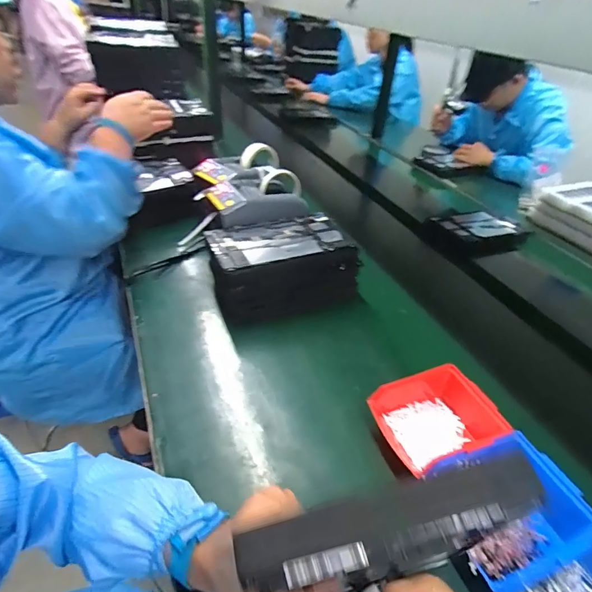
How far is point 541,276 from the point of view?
102.2 cm

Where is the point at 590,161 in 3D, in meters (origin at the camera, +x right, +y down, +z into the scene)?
(1.485, -0.662, 1.905)

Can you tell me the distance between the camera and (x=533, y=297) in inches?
42.40

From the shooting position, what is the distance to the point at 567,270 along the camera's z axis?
3.237 ft

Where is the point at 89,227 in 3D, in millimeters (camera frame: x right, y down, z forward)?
(-355, -112, 694)

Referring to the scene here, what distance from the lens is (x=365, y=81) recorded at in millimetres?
2118

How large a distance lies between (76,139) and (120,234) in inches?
16.59

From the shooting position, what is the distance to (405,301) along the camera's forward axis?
74.7 cm

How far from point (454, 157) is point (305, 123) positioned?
854mm

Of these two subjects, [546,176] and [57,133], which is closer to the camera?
[57,133]

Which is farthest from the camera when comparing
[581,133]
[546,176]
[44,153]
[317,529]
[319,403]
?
[581,133]

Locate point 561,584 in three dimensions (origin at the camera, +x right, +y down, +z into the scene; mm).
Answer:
(264, 288, 334)

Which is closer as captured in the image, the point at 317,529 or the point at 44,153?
the point at 317,529

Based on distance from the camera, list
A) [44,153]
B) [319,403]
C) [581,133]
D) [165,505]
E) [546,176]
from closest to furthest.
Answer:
1. [165,505]
2. [319,403]
3. [44,153]
4. [546,176]
5. [581,133]

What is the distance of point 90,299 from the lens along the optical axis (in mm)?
864

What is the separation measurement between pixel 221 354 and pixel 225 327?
0.06 m

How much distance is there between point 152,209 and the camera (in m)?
0.95

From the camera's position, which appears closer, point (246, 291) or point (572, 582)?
point (572, 582)

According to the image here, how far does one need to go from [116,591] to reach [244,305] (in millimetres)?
432

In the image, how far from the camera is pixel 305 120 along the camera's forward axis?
6.717ft

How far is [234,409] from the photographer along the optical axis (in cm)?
51.6

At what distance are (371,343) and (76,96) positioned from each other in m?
0.94

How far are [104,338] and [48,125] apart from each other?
0.56m
